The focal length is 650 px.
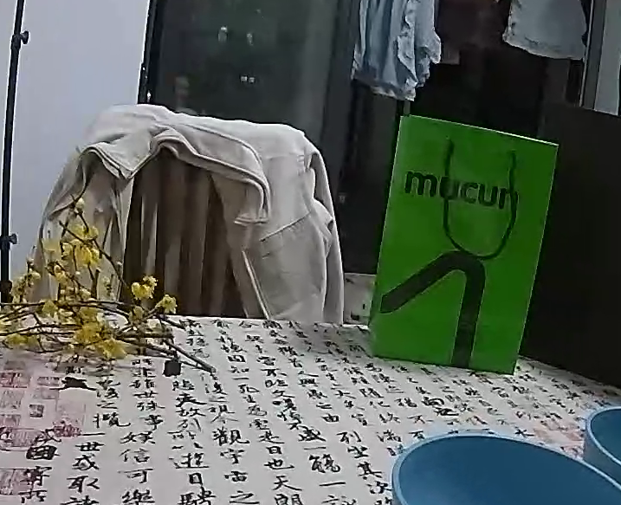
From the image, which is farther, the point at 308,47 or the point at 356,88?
the point at 356,88

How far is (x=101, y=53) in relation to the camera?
1869 millimetres

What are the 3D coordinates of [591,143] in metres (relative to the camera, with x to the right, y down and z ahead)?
(0.348, -0.147, 0.752)

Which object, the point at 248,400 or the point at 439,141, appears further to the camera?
the point at 439,141

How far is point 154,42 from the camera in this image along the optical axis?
205.7 cm

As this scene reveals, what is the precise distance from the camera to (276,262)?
139.1cm

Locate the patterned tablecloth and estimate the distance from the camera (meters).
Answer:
(135, 488), 0.411 meters

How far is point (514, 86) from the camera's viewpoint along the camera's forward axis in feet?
11.732

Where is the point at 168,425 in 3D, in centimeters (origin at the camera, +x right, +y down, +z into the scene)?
(-11.7, 14.1, 51.2)

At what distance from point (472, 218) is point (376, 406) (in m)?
0.245

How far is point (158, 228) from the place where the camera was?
1395 mm

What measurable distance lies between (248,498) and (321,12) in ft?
6.742

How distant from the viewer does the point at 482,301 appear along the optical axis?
28.80 inches

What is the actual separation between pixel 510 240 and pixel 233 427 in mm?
385

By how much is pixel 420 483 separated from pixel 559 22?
10.617 feet

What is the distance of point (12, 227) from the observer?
1.767 meters

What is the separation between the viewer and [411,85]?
279.1 centimetres
